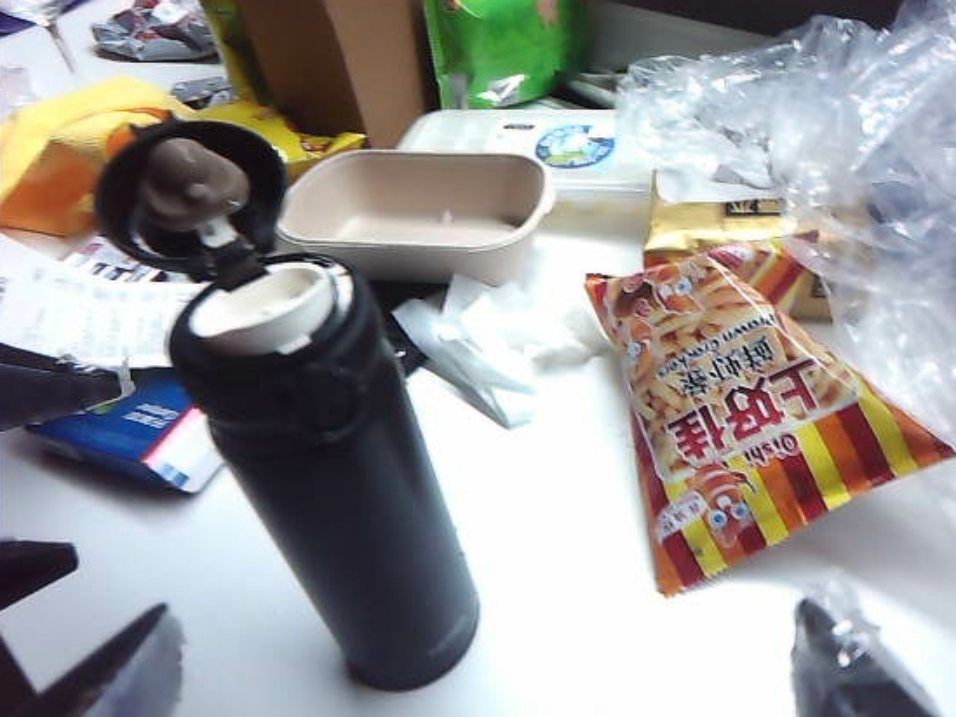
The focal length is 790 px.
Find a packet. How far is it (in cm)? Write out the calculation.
Location: (758, 434)
Endpoints: (739, 246), (806, 522)
Size in the image = √((806 - 739)² + (522 - 246)²) = 284 px
True size ≈ 14.4 cm
Distance = focal length · true size / size in the image = 790 · 14.4 / 284 = 40.1 cm
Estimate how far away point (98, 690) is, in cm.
8.1
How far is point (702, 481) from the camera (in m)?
0.38
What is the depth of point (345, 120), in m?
0.63
